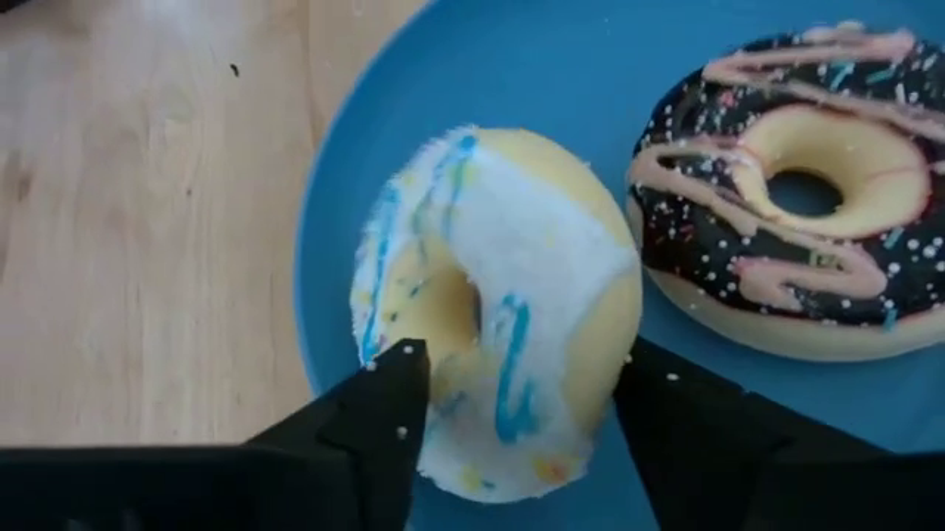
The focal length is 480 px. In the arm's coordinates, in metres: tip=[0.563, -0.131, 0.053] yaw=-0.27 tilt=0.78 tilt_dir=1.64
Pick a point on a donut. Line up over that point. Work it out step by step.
Donut: at (496, 272)
Where the gripper would land: (521, 349)
Gap right in the picture ≈ 0.002 m
Gap up in the picture ≈ 0.009 m
Picture right, in the arm's axes = (cos(yaw), sin(yaw)) = (cos(-0.27), sin(-0.27)) = (0.964, -0.267)
Picture up, in the arm's axes = (-sin(yaw), cos(yaw)) = (0.267, 0.964)
Move = gap right · picture right + gap up · picture up = 0.002 · (0.964, -0.267) + 0.009 · (0.267, 0.964) = (0.004, 0.008) m
Target = tip + move = (0.563, -0.131) + (0.004, 0.008) = (0.567, -0.123) m
Length of the move = √(0.004² + 0.008²) = 0.009 m
Lined up already (within 0.02 m)? 0.009 < 0.02, so yes
